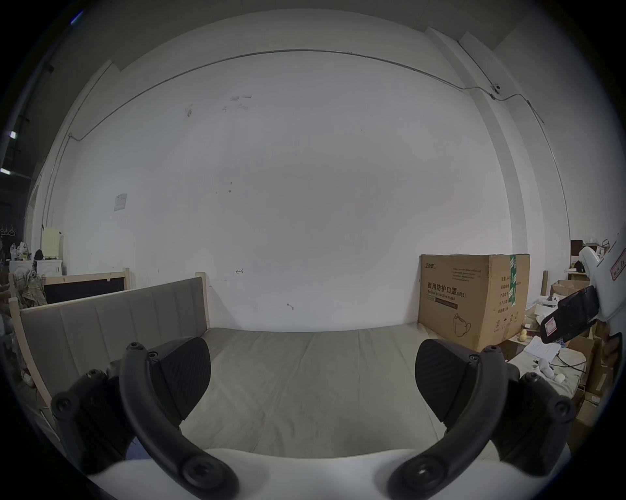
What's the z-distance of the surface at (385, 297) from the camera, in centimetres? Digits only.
117.1
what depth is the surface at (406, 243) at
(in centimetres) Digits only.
118.3
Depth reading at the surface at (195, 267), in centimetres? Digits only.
112.0
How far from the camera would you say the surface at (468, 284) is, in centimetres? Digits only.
71.0
